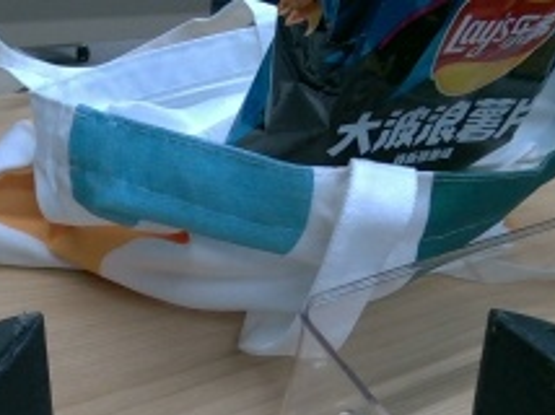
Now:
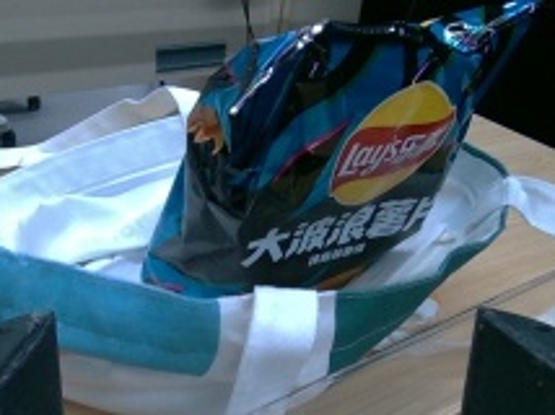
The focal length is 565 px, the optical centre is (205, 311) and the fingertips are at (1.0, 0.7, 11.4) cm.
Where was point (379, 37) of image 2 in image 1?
out of view
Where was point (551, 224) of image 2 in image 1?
out of view
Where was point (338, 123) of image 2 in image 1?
out of view
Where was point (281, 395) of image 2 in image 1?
[370, 274]
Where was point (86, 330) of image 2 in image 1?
[172, 196]
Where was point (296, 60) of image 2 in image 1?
out of view
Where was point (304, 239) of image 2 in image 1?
[394, 132]
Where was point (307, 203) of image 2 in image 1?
[407, 83]
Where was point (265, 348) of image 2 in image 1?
[362, 217]
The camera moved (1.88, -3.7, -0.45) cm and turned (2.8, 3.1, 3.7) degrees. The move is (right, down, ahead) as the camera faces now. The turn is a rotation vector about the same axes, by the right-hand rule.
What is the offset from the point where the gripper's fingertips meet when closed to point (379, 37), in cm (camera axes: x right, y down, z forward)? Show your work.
In image 1: out of view, so can't triangulate
Estimated depth ~ 19.0 cm
Right of the camera = (x - centre x) * depth / focal length = (379 - 205) * 19.0 / 565 = 5.9 cm
Down from the camera = (y - centre y) * depth / focal length = (37 - 311) * 19.0 / 565 = -9.2 cm
From the fingertips = (right, down, depth) - fingertips = (5.9, -9.2, 19.0) - (1.0, 0.7, 11.4) = (4.9, -9.9, 7.6) cm
Between the fingers? no
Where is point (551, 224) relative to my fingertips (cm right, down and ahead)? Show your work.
In image 1: out of view, so can't triangulate
Estimated depth ~ 29.0 cm
Right of the camera = (x - centre x) * depth / focal length = (551 - 205) * 29.0 / 565 = 17.8 cm
Down from the camera = (y - centre y) * depth / focal length = (224 - 311) * 29.0 / 565 = -4.5 cm
From the fingertips = (right, down, depth) - fingertips = (17.8, -4.5, 29.0) - (1.0, 0.7, 11.4) = (16.8, -5.2, 17.6) cm
Between the fingers? no
